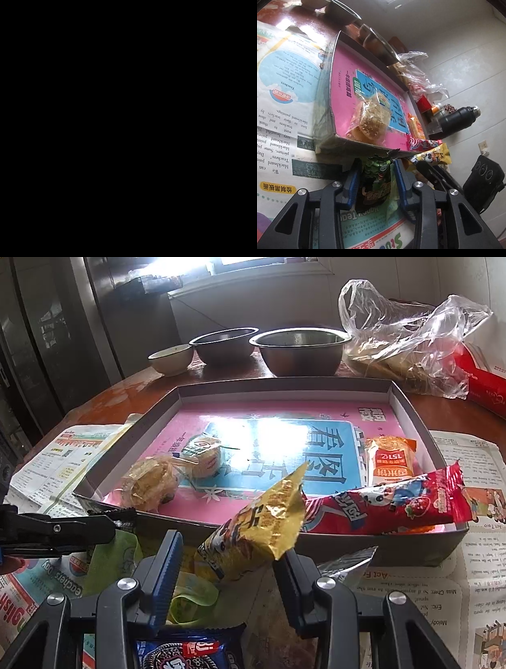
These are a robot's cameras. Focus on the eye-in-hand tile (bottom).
Input: Work out how much farther the spot at pixel x=309, y=290 lies from the camera than the yellow snack packet at pixel x=255, y=533 does. [centimetres]
Output: It's 94 cm deeper.
Input: Work out how much farther the small bowl at pixel x=172, y=360 lies from the camera than the orange packet at pixel x=390, y=461 does. [centimetres]
Output: It's 33 cm deeper.
Input: Work out how much farther the spot at pixel x=365, y=376 lies from the camera than the box at pixel x=384, y=547 does. [centimetres]
Output: It's 23 cm deeper.
